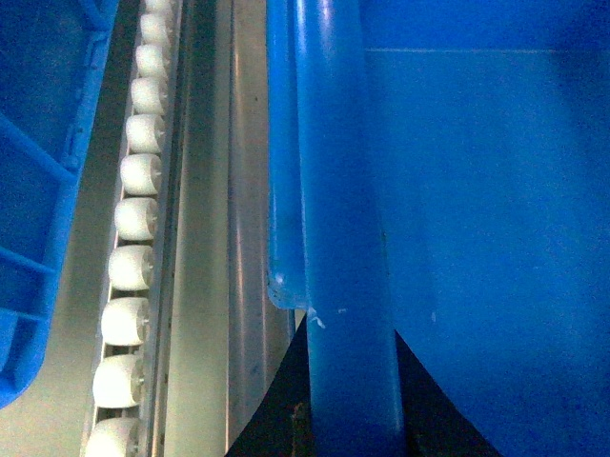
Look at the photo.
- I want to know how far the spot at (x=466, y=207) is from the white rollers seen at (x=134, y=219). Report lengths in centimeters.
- 22.5 centimeters
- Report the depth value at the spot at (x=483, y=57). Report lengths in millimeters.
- 288 millimeters
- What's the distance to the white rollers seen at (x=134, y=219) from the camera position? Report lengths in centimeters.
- 26.7 centimeters
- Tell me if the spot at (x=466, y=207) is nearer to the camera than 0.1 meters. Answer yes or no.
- No
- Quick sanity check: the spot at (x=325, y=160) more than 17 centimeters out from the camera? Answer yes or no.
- No
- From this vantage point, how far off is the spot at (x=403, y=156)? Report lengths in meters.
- 0.258 meters
